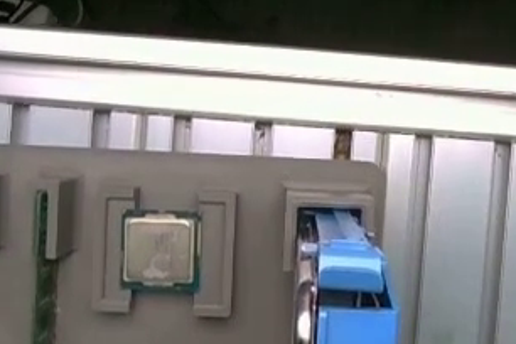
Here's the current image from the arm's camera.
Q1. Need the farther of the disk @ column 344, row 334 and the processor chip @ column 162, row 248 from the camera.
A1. processor chip

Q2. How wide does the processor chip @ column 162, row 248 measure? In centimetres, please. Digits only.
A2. 3.7

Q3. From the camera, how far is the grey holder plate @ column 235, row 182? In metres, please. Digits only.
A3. 0.323

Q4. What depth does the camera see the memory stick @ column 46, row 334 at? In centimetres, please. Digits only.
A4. 30.8

